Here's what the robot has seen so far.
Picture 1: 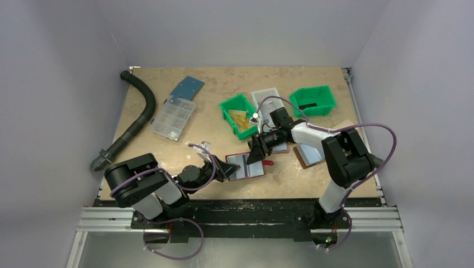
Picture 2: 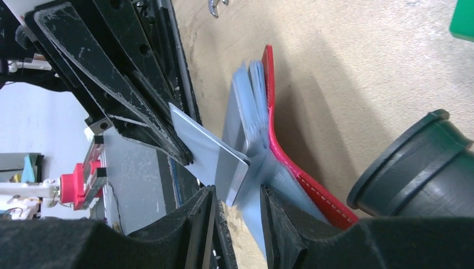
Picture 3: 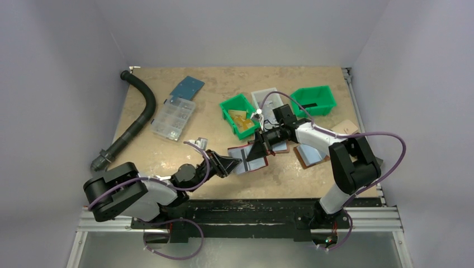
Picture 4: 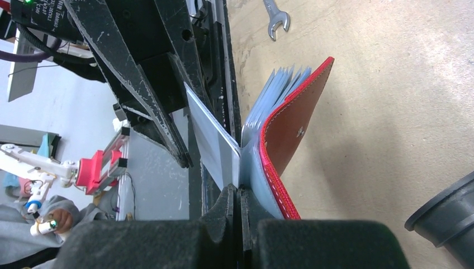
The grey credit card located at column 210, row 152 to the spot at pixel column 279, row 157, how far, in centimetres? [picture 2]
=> around 4.2 centimeters
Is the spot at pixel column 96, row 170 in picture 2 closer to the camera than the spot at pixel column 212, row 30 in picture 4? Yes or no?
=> no
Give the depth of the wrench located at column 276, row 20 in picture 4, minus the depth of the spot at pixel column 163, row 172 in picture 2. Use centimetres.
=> -7.6 centimeters
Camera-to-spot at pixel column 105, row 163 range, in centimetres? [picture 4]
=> around 94.2 centimeters
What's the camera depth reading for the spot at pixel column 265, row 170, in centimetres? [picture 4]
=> around 10.6 centimeters
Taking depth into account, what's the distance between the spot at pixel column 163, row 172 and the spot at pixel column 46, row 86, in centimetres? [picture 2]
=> around 167.8 centimeters
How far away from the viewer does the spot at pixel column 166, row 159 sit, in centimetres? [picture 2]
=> around 39.2 centimeters
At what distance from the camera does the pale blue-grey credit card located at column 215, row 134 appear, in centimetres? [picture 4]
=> around 14.3 centimeters
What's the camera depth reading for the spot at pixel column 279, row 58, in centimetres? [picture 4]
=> around 31.2 centimeters
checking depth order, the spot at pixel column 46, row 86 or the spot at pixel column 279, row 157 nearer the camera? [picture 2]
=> the spot at pixel column 279, row 157
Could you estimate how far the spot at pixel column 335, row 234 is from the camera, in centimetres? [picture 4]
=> around 3.2 centimeters
